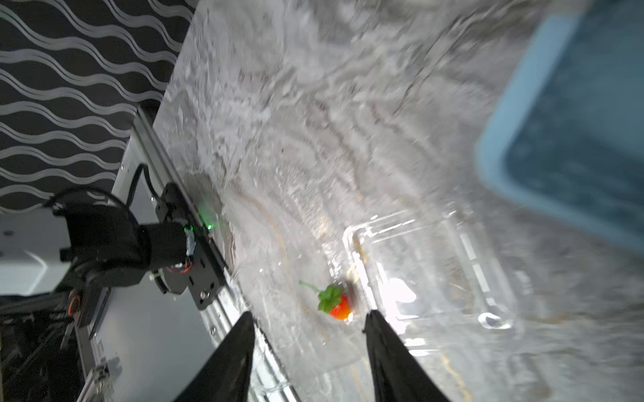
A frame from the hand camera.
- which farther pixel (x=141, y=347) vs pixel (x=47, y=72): pixel (x=141, y=347)
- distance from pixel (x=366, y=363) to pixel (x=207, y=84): 40 cm
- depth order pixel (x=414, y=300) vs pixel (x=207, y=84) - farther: pixel (x=207, y=84)
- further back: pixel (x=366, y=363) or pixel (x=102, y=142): pixel (x=102, y=142)
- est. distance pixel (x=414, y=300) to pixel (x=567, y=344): 9 cm
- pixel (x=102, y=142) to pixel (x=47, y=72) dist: 14 cm
